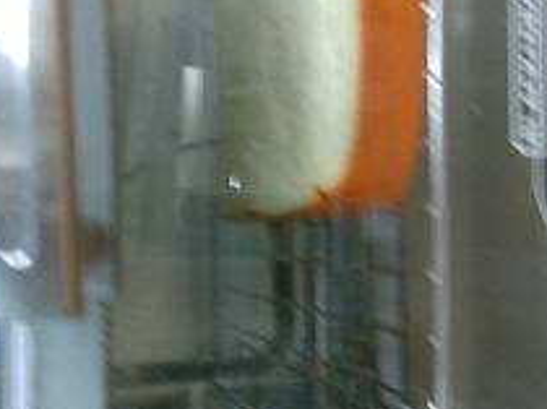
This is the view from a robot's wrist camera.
* **depth reading for pixel (45,165):** 155 millimetres.
* **pixel (22,42) or pixel (415,50) farther away:** Pixel (415,50).
* **spatial distance pixel (295,118) to pixel (454,352):** 88 millimetres.
* **pixel (295,118)/pixel (74,295) farther from lens:** Pixel (295,118).
* **range pixel (451,173) to pixel (45,165):** 117 millimetres.
* **depth reading for pixel (451,173):** 225 millimetres.
